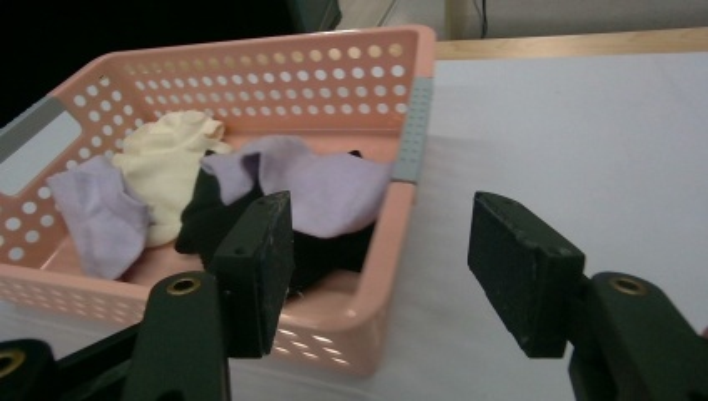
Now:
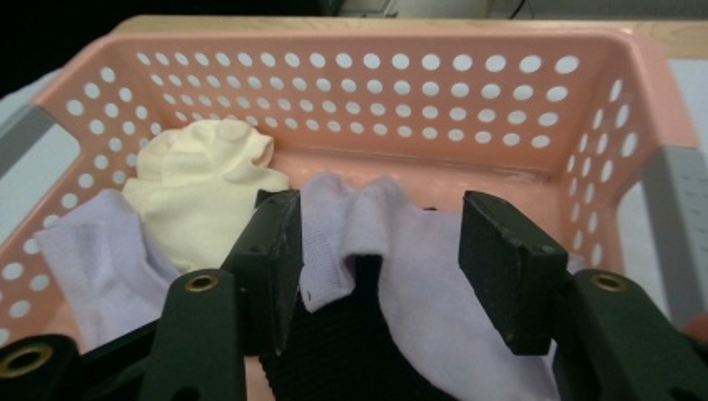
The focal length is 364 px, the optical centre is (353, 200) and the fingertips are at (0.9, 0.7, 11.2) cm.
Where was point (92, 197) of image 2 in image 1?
[88, 160]
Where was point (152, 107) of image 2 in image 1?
[136, 106]
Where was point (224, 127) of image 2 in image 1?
[187, 115]
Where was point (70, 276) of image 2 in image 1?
[70, 204]
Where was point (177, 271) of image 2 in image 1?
[148, 206]
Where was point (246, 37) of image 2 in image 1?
[199, 48]
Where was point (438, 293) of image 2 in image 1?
[310, 190]
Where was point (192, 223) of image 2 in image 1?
[160, 178]
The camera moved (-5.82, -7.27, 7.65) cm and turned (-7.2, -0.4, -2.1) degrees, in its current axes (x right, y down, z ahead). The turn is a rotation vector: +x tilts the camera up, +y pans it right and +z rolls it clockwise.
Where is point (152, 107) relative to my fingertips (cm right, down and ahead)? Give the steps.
Match in image 1: (136, 106)
Lens distortion: small
With the camera's turn undone = (136, 106) rotated by (7.2, 0.4, 2.1) degrees = (135, 47)
Shift in y = 47 - 107 = -60 px
Pixels from centre = 47 - 200 = -153 px
Depth = (focal length × move down - pixels from centre × move ahead) / shift = (364 × (-7.27) - (-153) × 7.65) / (-60) = (-2646.28 - (-1170.45)) / (-60) = -1475.83 / (-60) = 24.6 cm
Right of the camera = (x - centre x) × depth / focal length = (152 - 353) × 24.6 / 364 = -13.6 cm
Down from the camera = (y - centre y) × depth / focal length = (107 - 200) × 24.6 / 364 = -6.3 cm
From the fingertips = (right, down, depth) - fingertips = (-13.6, -6.3, 24.6) - (0.9, 0.7, 11.2) = (-14.5, -7.0, 13.4) cm
Between the fingers? no
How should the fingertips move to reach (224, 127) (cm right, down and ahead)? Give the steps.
Match in image 1: (187, 115)
Lens distortion: small
With the camera's turn undone = (187, 115) rotated by (7.2, 0.4, 2.1) degrees = (188, 59)
Shift in y = 59 - 127 = -68 px
Pixels from centre = 59 - 200 = -141 px
Depth = (focal length × move down - pixels from centre × move ahead) / shift = (364 × (-7.27) - (-141) × 7.65) / (-68) = (-2646.28 - (-1078.65)) / (-68) = -1567.63 / (-68) = 23.1 cm
Right of the camera = (x - centre x) × depth / focal length = (224 - 353) × 23.1 / 364 = -8.2 cm
Down from the camera = (y - centre y) × depth / focal length = (127 - 200) × 23.1 / 364 = -4.6 cm
From the fingertips = (right, down, depth) - fingertips = (-8.2, -4.6, 23.1) - (0.9, 0.7, 11.2) = (-9.1, -5.3, 11.9) cm
Between the fingers? no
